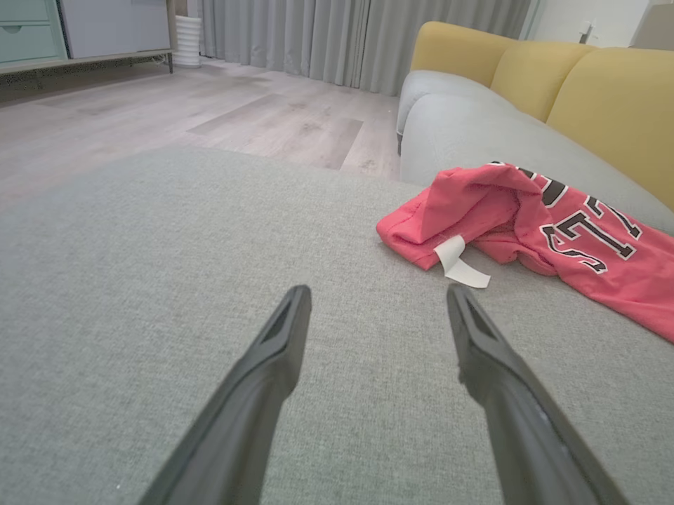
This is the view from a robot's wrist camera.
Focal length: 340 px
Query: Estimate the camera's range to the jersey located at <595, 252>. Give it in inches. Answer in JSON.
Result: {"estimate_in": 10.7}
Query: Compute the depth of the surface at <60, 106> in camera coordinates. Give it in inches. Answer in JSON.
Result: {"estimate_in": 67.8}
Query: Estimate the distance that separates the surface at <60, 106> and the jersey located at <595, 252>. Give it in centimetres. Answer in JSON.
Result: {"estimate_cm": 220.4}
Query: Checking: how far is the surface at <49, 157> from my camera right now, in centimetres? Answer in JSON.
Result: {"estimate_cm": 124.5}
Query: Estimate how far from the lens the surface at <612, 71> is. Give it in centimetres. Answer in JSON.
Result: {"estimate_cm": 105.2}
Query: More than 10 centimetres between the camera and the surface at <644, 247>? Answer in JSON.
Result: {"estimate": true}
